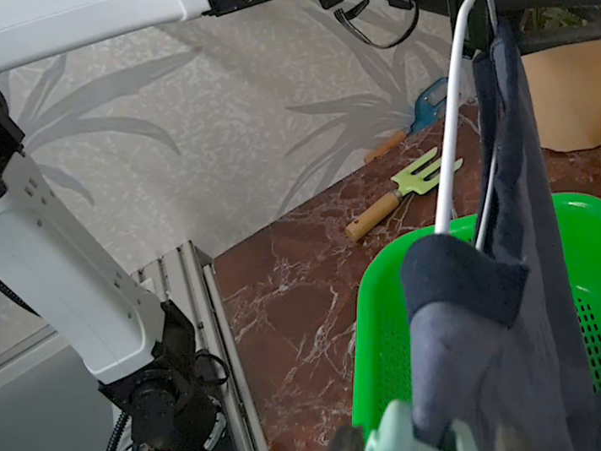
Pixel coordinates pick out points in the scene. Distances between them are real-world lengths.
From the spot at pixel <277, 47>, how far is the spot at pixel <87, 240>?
40.9 centimeters.
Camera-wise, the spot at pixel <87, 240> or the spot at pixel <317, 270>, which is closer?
The spot at pixel <87, 240>.
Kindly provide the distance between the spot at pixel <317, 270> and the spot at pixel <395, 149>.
22.6 centimeters.
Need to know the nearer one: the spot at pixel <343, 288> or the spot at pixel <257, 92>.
The spot at pixel <343, 288>.
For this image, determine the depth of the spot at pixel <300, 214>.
86.0 centimeters.
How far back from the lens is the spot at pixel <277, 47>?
81.7 centimeters.
